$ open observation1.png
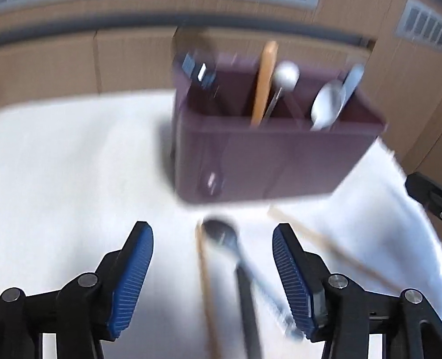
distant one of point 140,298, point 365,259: point 365,259
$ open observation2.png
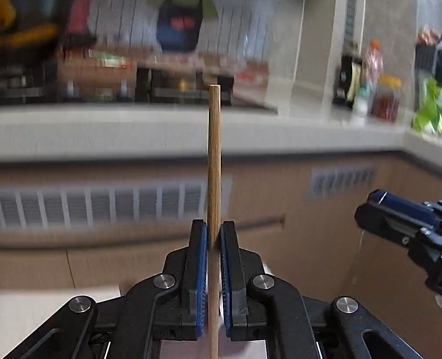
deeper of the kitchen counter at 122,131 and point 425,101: point 425,101
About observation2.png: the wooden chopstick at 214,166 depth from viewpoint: 0.132 m
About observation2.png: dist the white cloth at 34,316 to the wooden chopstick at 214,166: 0.449 m
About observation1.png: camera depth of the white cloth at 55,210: 0.217 m
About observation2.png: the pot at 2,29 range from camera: 0.309 m
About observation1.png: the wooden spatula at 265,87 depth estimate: 0.222 m
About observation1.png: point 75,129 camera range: 0.282 m
